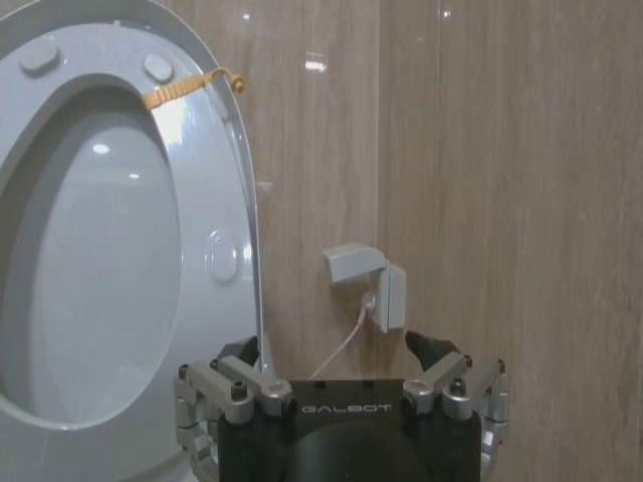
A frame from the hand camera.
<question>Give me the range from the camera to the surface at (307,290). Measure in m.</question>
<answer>about 0.723 m</answer>
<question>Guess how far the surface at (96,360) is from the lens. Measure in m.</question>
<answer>about 0.390 m</answer>
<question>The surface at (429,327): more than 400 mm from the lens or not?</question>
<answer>yes</answer>
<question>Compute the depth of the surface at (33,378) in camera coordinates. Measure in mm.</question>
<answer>about 369 mm</answer>
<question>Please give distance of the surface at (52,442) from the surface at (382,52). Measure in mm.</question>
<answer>about 778 mm</answer>
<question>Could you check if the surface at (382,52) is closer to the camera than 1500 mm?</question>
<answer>yes</answer>
